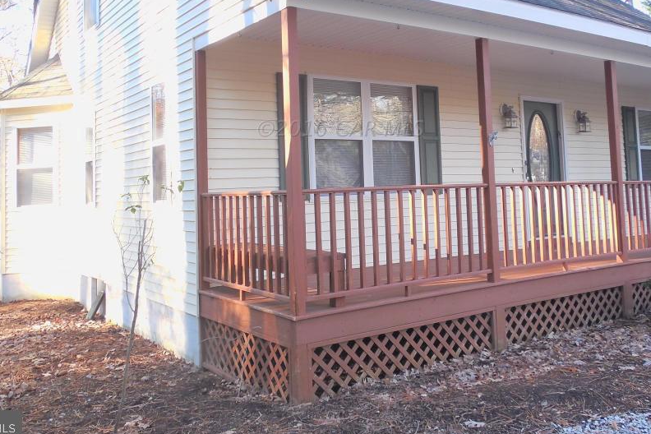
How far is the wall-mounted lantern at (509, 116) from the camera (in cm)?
850.4
